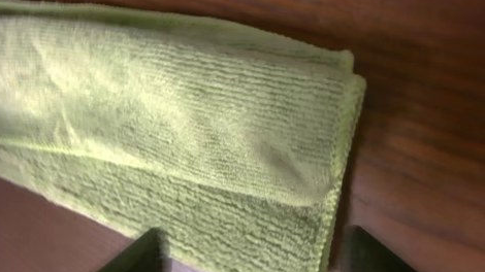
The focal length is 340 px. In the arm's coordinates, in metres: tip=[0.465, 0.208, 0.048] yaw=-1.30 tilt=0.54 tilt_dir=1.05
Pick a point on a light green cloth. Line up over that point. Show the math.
Light green cloth: at (167, 119)
Spot straight below the gripper: (292, 210)
Gap right in the picture: about -0.049 m
Gap up in the picture: about 0.036 m
Picture right, in the arm's axes = (cos(yaw), sin(yaw)) = (cos(-1.30), sin(-1.30)) = (0.267, -0.964)
Picture up, in the arm's axes = (-sin(yaw), cos(yaw)) = (0.964, 0.267)
Move = gap right * picture right + gap up * picture up = -0.049 * (0.267, -0.964) + 0.036 * (0.964, 0.267) = (0.022, 0.057) m
New position = tip + move = (0.465, 0.208) + (0.022, 0.057) = (0.487, 0.265) m
Distance to move = sqrt(0.022^2 + 0.057^2) = 0.061 m
Lined up already (within 0.02 m)? 0.061 >= 0.02, so no
